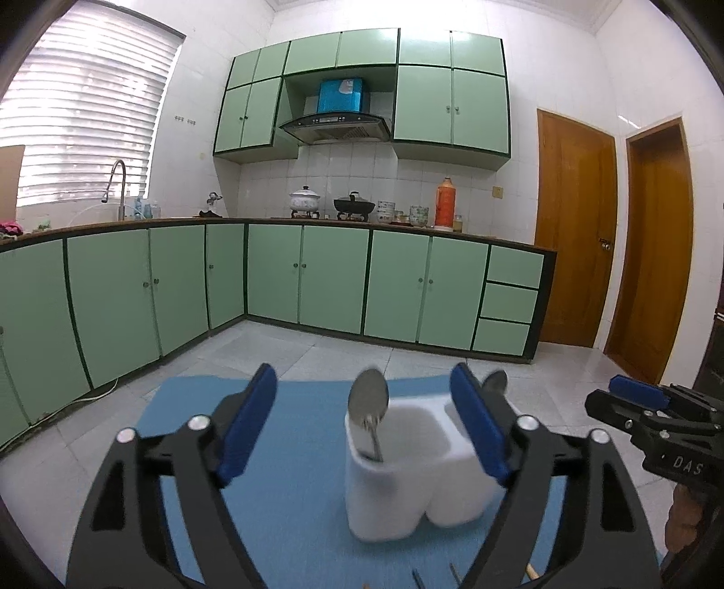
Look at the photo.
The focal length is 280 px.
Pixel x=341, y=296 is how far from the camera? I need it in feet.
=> 6.0
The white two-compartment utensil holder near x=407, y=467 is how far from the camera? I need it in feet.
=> 0.5
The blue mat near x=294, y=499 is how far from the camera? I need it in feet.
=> 0.7
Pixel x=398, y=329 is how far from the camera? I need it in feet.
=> 5.9
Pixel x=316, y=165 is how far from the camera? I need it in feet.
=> 7.2
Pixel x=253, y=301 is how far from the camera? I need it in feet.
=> 6.6
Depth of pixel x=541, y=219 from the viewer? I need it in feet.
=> 6.1
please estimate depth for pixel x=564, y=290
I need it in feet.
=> 6.4
